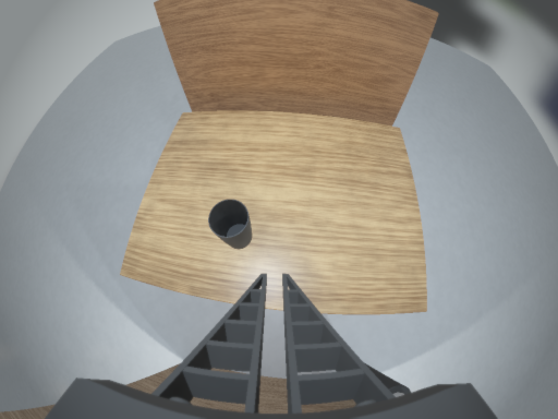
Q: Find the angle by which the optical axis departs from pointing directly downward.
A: 25°
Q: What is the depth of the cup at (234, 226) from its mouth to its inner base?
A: 4.2 inches
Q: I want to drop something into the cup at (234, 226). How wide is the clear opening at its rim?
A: 3.0 inches
